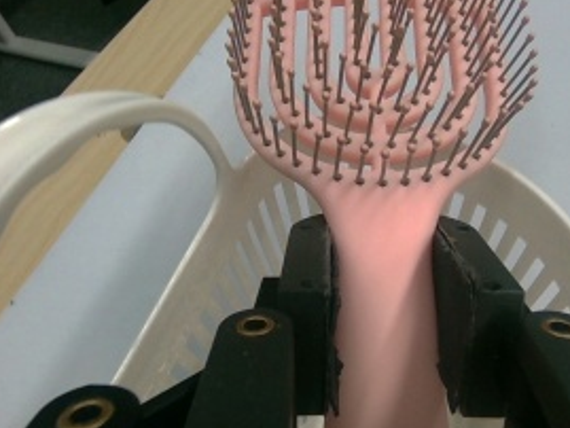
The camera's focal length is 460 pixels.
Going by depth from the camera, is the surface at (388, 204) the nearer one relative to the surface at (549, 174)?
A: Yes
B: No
A
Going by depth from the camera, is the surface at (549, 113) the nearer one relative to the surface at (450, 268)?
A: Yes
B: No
B
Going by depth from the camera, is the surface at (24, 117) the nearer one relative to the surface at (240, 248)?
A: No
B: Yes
B
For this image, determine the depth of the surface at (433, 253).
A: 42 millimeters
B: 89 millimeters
B
